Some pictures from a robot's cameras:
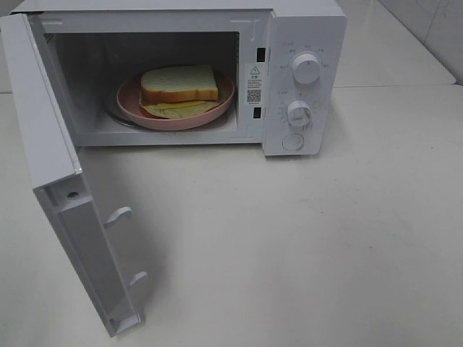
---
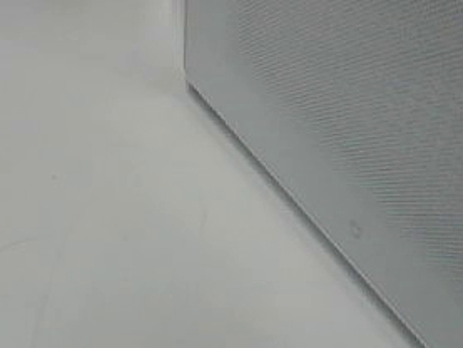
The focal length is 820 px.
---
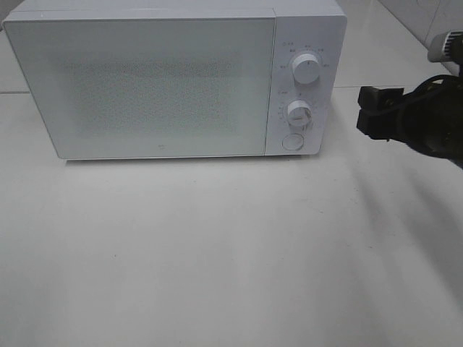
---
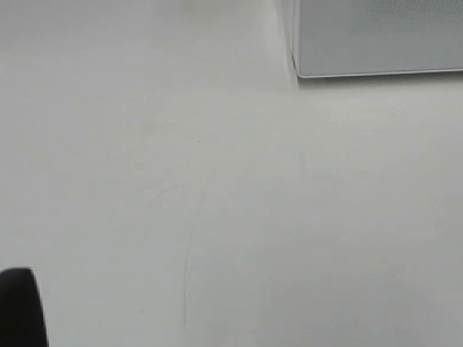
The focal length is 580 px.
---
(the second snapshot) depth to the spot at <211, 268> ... 18 inches
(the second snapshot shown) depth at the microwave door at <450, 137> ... 14 inches
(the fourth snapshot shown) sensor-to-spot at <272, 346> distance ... 15 inches
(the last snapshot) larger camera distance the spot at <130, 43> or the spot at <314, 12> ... the spot at <130, 43>
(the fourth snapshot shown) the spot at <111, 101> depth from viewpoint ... 21 inches
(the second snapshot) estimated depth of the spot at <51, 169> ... 20 inches
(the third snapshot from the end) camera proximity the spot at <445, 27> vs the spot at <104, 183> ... the spot at <445, 27>
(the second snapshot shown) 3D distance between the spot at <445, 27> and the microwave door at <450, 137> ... 2 inches
